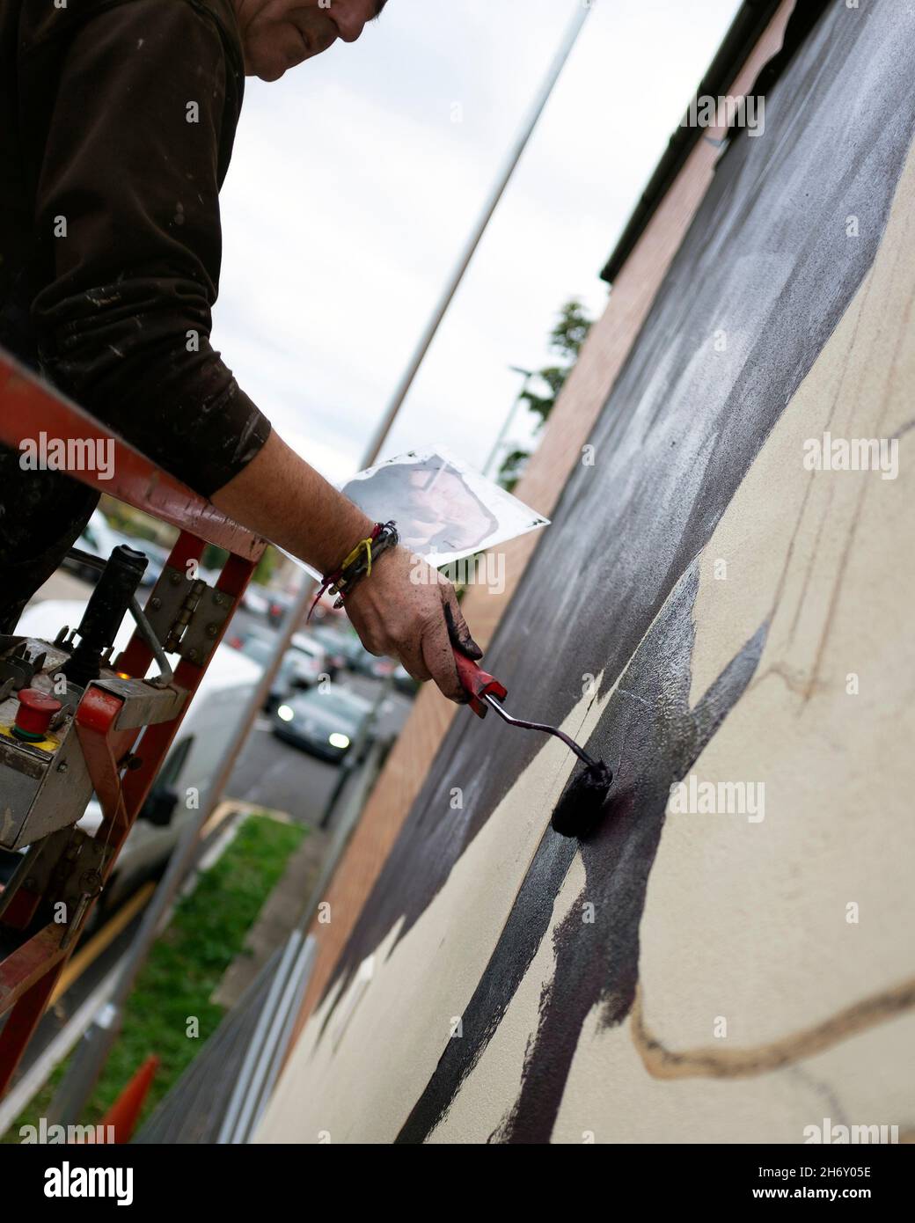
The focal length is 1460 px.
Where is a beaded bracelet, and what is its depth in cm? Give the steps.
Location: (357, 564)
Edge pixels: (306, 623), (395, 525)
Size in the image = √((395 - 306)² + (623 - 525)²) = 132 px
Physical size ≈ 12.2 cm
Distance from the camera = focal length · physical size / size in the image = 1460 · 12.2 / 132 = 134.9 cm
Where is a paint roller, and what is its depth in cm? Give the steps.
Location: (579, 786)
Edge pixels: (454, 648), (598, 815)
Size in the image = √((598 - 454)² + (815 - 648)²) = 221 px
Physical size ≈ 17.2 cm
Distance from the camera = focal length · physical size / size in the image = 1460 · 17.2 / 221 = 113.6 cm
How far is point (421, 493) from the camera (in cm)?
153.6
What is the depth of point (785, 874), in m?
0.835
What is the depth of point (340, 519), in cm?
131.1
